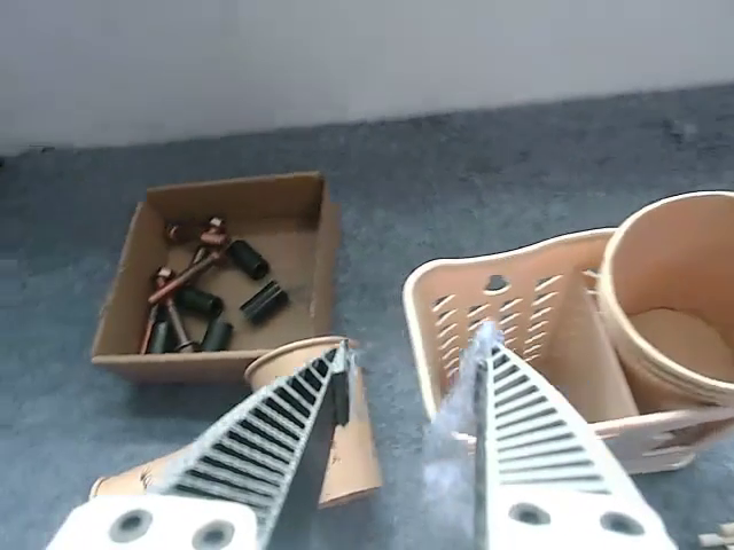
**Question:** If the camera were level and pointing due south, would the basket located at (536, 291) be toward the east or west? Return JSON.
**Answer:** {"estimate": "west"}

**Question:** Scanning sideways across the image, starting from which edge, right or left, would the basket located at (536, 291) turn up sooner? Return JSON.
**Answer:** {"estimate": "right"}

